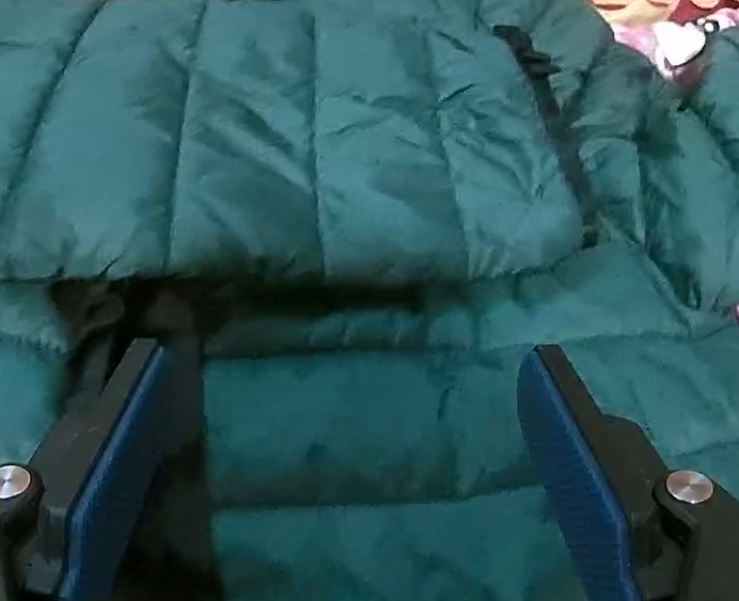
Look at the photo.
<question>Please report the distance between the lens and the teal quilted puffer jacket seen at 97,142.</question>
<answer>7.5 in or so.</answer>
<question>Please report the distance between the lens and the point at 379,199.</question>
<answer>8.7 in or so.</answer>
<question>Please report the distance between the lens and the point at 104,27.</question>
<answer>9.0 in or so.</answer>
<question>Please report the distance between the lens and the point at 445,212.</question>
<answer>8.8 in or so.</answer>
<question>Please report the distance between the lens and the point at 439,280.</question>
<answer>8.5 in or so.</answer>
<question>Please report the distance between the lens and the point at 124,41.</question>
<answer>8.8 in or so.</answer>
